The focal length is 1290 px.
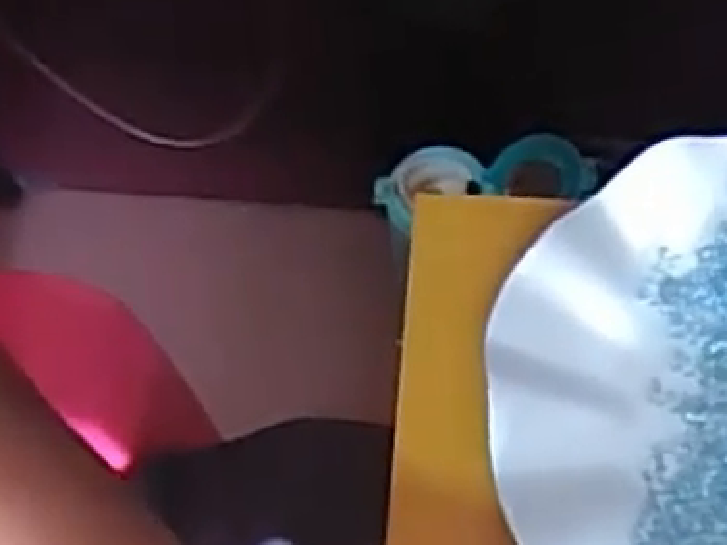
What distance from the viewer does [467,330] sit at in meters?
0.389

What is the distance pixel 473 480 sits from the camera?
1.241ft

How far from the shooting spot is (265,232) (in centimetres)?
97.8

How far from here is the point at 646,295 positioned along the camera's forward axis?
1.257 ft

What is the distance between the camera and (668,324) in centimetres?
38.2

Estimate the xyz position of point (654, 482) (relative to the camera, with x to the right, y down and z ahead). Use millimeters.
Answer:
(85, 61, 366)

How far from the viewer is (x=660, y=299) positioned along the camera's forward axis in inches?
15.08

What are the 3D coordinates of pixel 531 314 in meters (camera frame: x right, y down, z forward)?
(0.050, 0.012, 0.377)

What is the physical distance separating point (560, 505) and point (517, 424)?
0.085ft

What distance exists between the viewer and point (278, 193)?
3.119ft

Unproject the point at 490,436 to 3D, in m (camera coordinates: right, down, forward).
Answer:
(0.036, 0.046, 0.361)

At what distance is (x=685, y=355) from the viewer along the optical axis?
38.0cm

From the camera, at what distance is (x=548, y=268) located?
0.380 m
